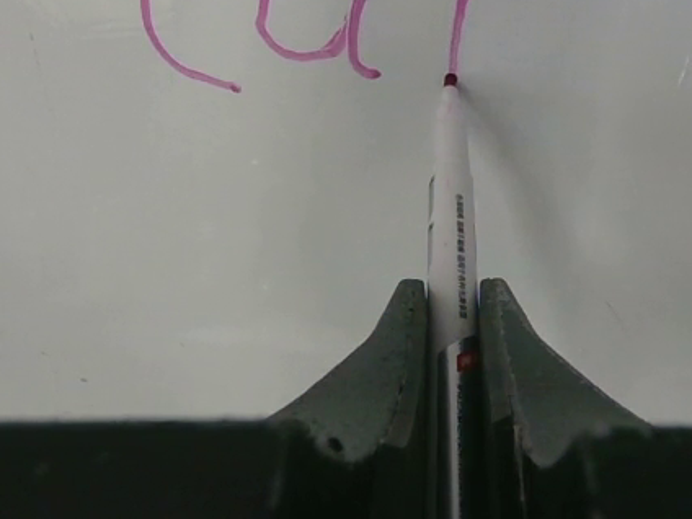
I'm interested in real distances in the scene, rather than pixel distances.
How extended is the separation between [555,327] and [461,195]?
10.0cm

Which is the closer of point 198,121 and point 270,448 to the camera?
point 270,448

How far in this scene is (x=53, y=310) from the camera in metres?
0.284

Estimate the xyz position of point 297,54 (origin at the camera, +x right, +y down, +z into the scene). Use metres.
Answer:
(-0.012, -0.053, 0.184)

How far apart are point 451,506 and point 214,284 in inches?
6.76

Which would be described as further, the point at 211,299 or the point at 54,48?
the point at 211,299

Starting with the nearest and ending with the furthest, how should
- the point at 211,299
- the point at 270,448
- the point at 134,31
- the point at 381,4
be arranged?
1. the point at 270,448
2. the point at 381,4
3. the point at 134,31
4. the point at 211,299

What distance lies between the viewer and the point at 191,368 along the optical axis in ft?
0.946

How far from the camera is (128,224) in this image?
0.242m

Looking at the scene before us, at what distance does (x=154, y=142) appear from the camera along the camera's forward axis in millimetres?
216

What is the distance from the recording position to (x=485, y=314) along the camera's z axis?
0.118 m

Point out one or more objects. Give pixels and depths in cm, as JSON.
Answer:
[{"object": "thin white marker", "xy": [449, 195], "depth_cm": 14.6}]

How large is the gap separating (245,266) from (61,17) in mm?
92

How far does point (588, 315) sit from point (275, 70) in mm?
122

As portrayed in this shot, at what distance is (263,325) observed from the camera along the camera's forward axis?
0.261 m

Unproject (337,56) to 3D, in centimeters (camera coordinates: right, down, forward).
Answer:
(-0.2, -5.2, 18.1)

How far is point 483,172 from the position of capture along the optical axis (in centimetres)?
19.2

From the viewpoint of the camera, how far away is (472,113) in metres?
0.181
